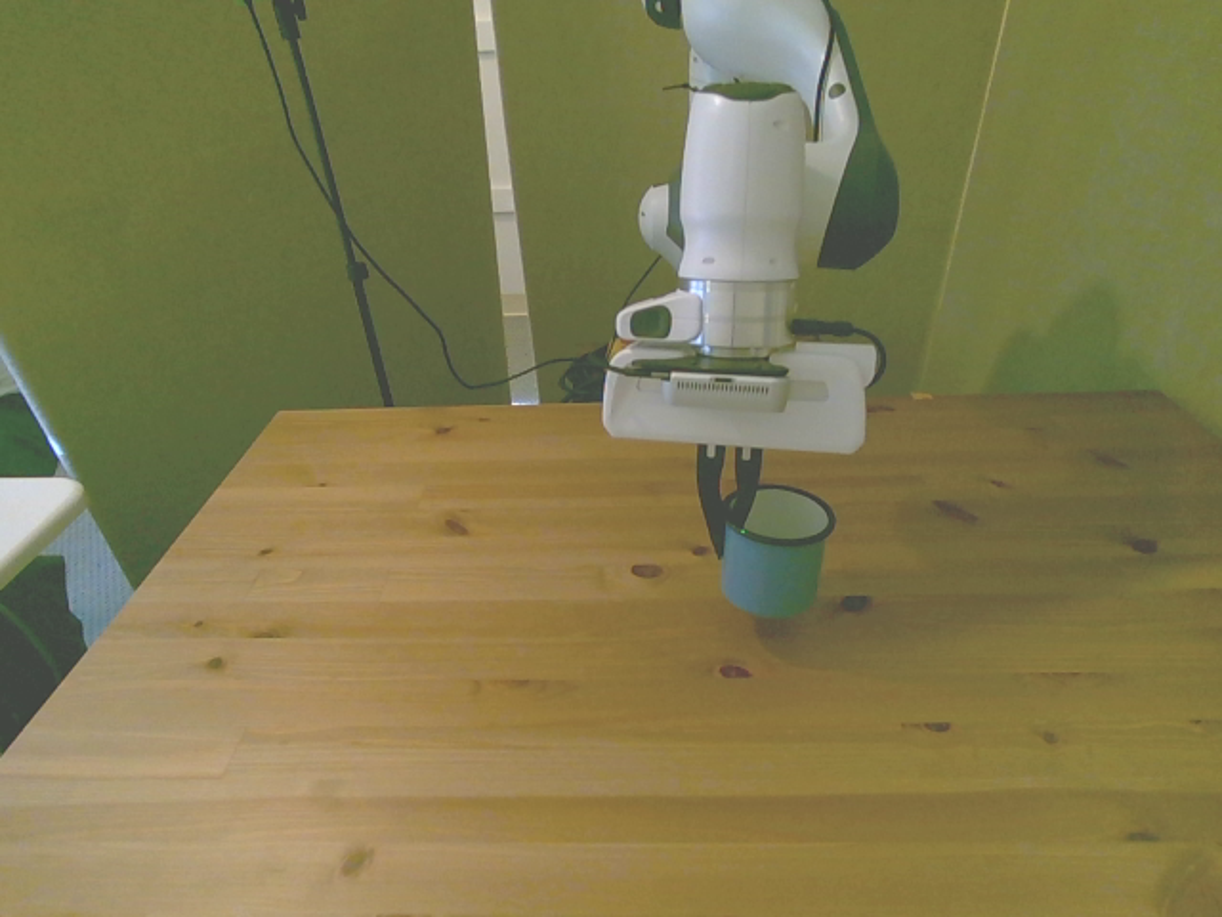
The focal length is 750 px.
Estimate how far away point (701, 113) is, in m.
0.506
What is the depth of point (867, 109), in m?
0.613
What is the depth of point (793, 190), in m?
0.507
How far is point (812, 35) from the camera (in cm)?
64.1
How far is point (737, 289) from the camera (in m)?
0.516
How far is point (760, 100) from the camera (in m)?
0.488
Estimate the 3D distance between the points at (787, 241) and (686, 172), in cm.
8.5
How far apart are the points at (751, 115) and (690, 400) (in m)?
0.199
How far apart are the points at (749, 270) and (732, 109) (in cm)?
10.2
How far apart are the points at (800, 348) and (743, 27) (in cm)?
32.1
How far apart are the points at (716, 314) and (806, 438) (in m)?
0.116
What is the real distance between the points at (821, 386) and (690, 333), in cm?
10.4
